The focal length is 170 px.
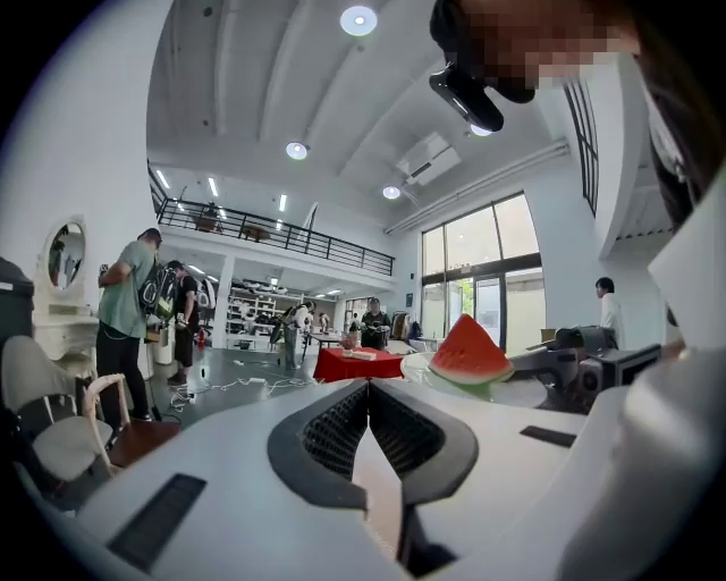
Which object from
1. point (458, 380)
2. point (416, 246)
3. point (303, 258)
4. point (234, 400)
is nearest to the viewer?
point (458, 380)

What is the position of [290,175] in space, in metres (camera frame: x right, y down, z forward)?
(-2.556, -4.095, 4.959)

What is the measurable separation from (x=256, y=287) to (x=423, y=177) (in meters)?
5.612

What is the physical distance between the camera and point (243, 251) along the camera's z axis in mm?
3974

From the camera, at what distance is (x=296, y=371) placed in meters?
3.092

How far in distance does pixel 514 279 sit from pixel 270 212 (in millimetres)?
8946

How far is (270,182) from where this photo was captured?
187.40 inches

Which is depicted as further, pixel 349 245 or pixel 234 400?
pixel 349 245

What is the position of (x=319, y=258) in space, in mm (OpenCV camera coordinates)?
(-1381, -1079, 5012)

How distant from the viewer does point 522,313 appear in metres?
3.069

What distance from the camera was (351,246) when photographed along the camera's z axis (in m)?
5.988

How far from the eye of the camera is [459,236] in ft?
15.493

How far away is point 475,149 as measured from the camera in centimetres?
335.3

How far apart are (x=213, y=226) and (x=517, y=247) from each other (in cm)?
801.3

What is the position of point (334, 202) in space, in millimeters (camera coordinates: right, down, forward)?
(-1139, -3349, 5795)

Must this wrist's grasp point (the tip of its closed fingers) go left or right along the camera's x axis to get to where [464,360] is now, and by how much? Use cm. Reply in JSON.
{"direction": "right", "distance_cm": 8.9}

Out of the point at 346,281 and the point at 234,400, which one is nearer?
the point at 234,400

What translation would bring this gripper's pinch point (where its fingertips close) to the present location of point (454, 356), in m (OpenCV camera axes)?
(0.083, 0.011, 0.049)

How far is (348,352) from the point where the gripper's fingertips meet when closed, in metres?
1.627

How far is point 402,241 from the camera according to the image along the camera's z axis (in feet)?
21.592

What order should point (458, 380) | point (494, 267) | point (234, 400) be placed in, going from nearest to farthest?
point (458, 380) < point (234, 400) < point (494, 267)

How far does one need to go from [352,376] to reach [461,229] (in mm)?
5217

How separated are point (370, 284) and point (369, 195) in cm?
361.4

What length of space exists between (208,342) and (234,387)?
2.637 meters

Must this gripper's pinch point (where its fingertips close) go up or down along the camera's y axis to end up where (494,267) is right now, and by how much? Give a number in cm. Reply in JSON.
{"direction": "up", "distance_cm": 73.2}

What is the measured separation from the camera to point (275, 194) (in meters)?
5.635

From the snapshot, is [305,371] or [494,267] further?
[494,267]
